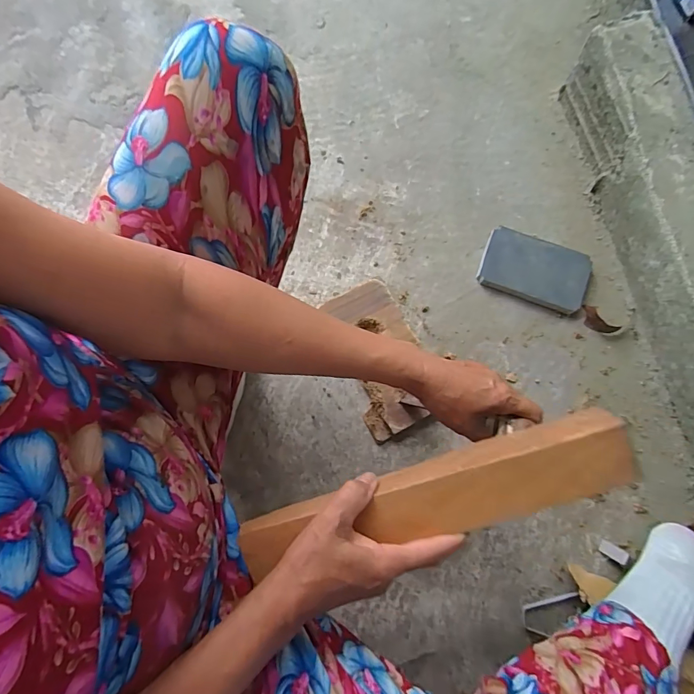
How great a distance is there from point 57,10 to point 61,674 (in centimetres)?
102.8

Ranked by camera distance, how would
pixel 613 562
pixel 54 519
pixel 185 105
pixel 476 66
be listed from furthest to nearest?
1. pixel 476 66
2. pixel 613 562
3. pixel 185 105
4. pixel 54 519

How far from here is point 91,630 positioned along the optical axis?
210 millimetres

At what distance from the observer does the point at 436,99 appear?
0.727 metres

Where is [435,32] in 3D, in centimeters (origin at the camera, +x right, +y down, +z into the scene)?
(15.5, -55.1, 74.1)

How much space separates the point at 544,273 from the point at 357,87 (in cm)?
45.3

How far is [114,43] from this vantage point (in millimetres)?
760

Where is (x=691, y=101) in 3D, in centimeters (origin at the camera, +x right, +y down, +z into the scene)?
(45.0, -32.1, 55.3)

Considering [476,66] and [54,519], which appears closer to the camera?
[54,519]

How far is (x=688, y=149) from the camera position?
547 millimetres

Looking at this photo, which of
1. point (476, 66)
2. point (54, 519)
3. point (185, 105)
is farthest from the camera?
point (476, 66)

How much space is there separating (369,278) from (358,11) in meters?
0.519

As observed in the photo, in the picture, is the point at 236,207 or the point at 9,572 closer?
the point at 9,572

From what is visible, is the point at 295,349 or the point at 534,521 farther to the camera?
the point at 534,521

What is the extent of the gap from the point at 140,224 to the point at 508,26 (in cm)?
76.2

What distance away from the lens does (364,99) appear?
0.734 m

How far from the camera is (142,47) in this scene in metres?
0.753

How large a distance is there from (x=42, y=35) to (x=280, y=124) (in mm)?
764

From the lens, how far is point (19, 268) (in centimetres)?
21.7

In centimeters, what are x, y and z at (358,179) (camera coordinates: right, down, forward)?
(1.9, -27.7, 70.0)

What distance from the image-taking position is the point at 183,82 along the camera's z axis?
0.296 m

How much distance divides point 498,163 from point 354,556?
0.640 meters

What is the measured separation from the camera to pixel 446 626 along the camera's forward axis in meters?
0.552
